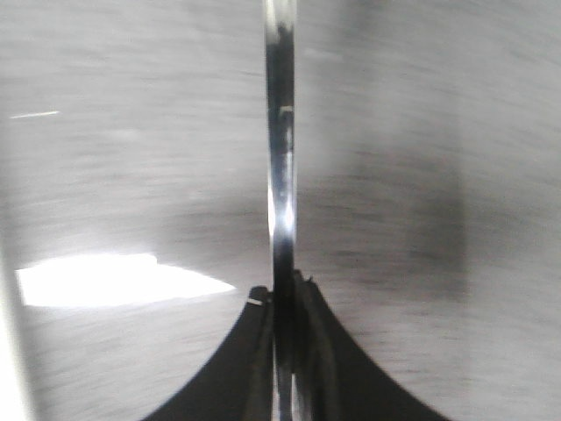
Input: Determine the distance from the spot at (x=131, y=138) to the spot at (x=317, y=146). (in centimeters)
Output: Approx. 7.2 centimeters
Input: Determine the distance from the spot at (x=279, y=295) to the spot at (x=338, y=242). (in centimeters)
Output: Approx. 6.2 centimeters
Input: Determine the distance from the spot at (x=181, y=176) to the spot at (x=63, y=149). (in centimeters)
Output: Approx. 4.5 centimeters
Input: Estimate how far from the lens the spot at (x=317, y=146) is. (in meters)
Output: Approx. 0.168 meters
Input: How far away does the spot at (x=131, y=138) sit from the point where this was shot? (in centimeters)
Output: Approx. 16.5 centimeters
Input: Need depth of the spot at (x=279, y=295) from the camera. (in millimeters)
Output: Approx. 116 millimeters
